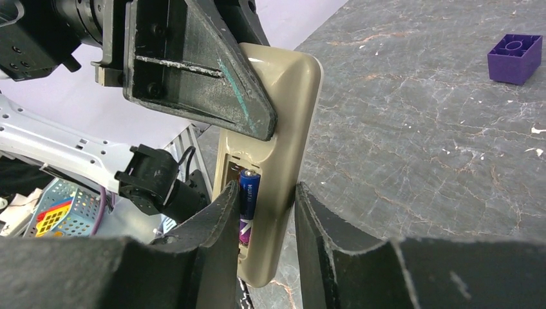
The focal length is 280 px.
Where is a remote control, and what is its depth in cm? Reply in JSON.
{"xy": [293, 96], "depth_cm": 12.2}
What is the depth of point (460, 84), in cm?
34.6
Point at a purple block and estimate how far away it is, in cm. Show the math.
Location: (513, 58)
Opposite edges: (513, 83), (515, 34)
Span in pixels = √((515 − 513)² + (83 − 34)²) = 49 px
Actual span ≈ 5.1 cm
Depth = focal length × actual span ÷ span in pixels = 280 × 5.1 ÷ 49 = 29.1 cm
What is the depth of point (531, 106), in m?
0.28
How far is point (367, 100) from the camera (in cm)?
42.4
